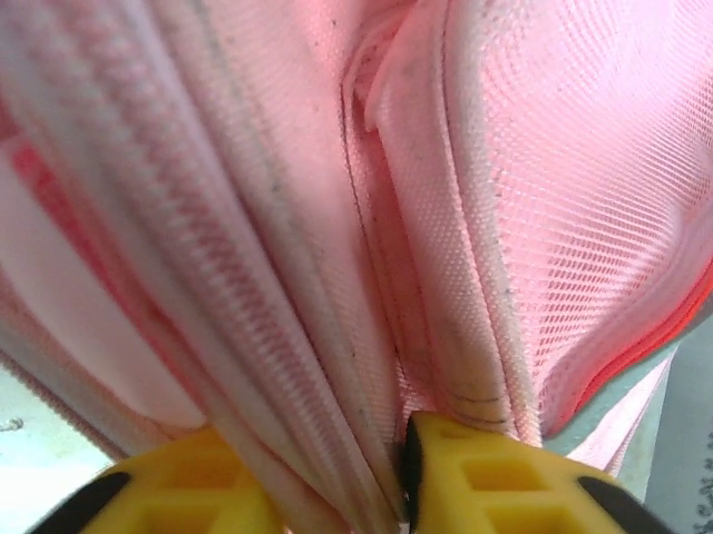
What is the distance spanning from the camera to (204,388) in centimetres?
6.6

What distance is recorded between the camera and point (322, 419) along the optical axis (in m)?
0.067

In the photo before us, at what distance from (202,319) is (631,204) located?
0.128 meters

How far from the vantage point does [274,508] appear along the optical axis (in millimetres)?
67

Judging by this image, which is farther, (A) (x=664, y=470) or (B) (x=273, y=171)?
(A) (x=664, y=470)

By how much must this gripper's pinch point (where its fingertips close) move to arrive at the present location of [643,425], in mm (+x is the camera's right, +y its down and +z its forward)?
(344, 148, 414)

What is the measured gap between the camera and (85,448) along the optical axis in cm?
13.6

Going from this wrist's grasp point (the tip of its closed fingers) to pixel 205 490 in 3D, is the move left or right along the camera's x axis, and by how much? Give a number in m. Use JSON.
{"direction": "left", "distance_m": 0.021}

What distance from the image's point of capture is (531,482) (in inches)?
2.58

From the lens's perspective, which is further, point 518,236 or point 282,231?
point 518,236

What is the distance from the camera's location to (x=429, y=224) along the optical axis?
7.4 cm

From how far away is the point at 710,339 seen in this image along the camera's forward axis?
23.69 inches

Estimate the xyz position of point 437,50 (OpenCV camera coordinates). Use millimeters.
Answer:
(15, -36, 72)

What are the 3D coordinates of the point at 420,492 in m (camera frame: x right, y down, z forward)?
(0.012, 0.039, 0.076)

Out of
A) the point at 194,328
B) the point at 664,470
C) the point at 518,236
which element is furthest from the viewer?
the point at 664,470

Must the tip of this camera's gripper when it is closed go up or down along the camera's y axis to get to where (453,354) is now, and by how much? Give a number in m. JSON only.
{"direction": "up", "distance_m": 0.019}

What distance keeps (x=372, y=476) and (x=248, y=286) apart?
4.0cm

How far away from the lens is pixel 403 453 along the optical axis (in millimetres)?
84

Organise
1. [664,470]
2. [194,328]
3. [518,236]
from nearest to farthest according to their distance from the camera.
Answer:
[194,328] → [518,236] → [664,470]

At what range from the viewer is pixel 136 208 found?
0.174ft

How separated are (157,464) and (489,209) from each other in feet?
0.220

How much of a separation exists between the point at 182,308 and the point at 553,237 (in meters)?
0.085

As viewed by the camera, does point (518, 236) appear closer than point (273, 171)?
No

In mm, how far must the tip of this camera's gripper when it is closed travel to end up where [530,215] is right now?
61

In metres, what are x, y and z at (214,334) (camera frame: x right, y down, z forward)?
(-0.019, 0.009, 0.061)

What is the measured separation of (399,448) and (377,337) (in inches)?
0.85
